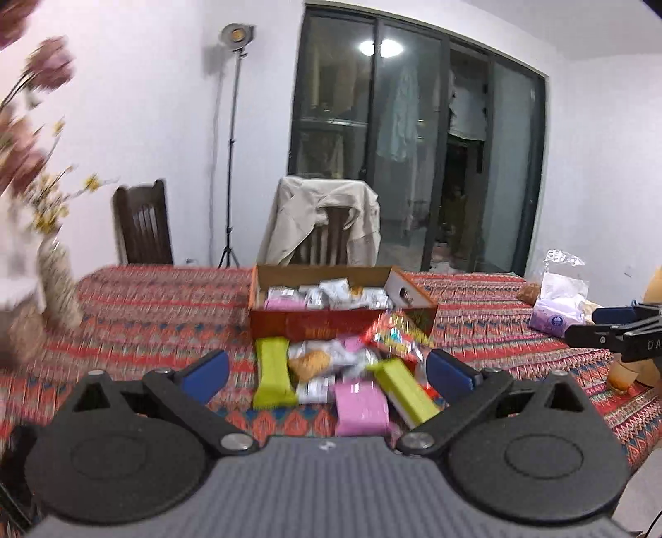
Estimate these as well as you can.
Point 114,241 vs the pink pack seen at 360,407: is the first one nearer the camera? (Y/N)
N.
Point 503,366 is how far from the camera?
Approx. 46.5 centimeters.
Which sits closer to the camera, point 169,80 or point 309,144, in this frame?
Point 169,80.
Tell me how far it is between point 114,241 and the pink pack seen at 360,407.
Approx. 89.4 centimeters.
